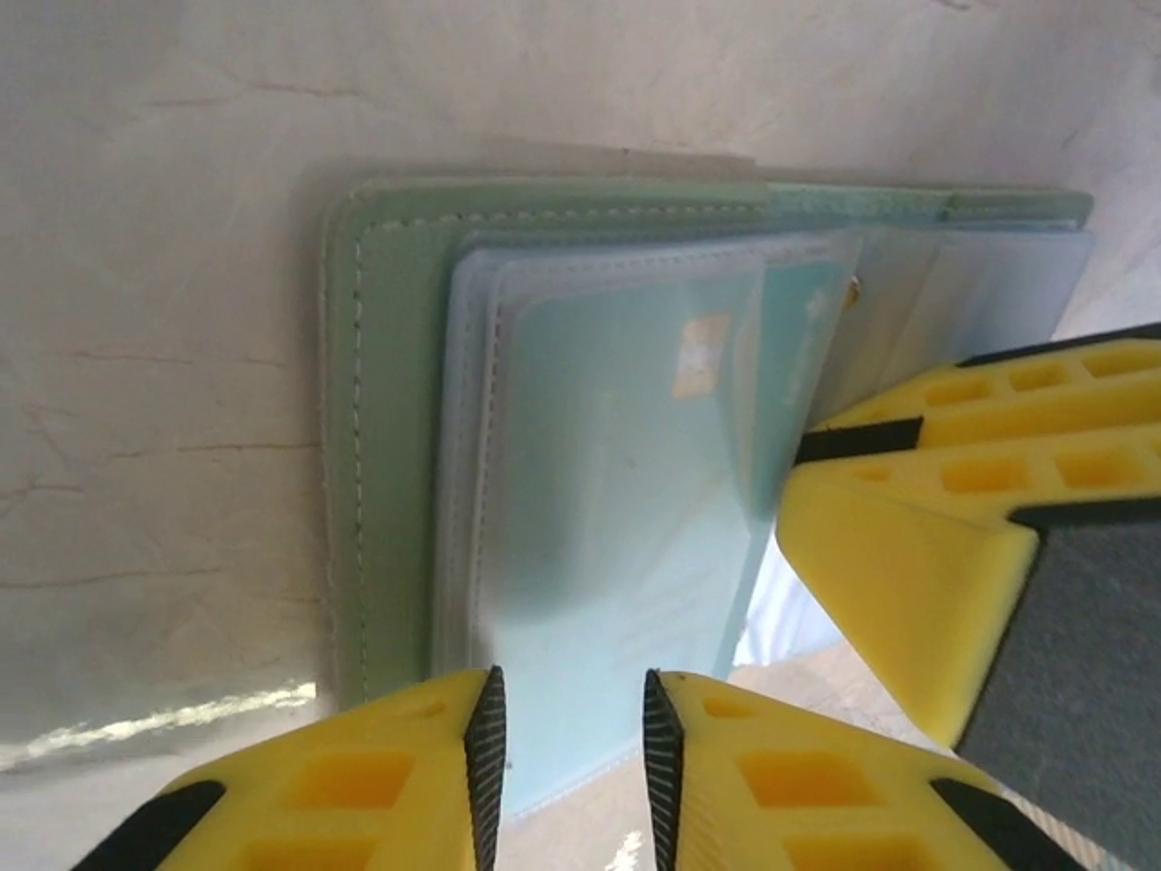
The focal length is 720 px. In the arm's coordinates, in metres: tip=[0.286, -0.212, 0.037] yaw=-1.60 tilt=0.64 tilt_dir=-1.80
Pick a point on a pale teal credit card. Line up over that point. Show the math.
Pale teal credit card: pixel (617, 508)
Where the gripper would land: (525, 648)
Error right in the image ~ 0.015 m
Error up in the image ~ 0.018 m
Image right, in the arm's axes = (cos(yaw), sin(yaw)) = (cos(-1.60), sin(-1.60)) = (-0.029, -1.000)
Image up, in the arm's axes = (-sin(yaw), cos(yaw)) = (1.000, -0.029)
Move = error right * image right + error up * image up = 0.015 * (-0.029, -1.000) + 0.018 * (1.000, -0.029) = (0.018, -0.016) m
Goal = tip + move = (0.286, -0.212) + (0.018, -0.016) = (0.304, -0.228) m
Length of the move = sqrt(0.018**2 + (-0.016)**2) = 0.024 m
Lined up to begin with (within 0.02 m)? 0.024 >= 0.02, so no
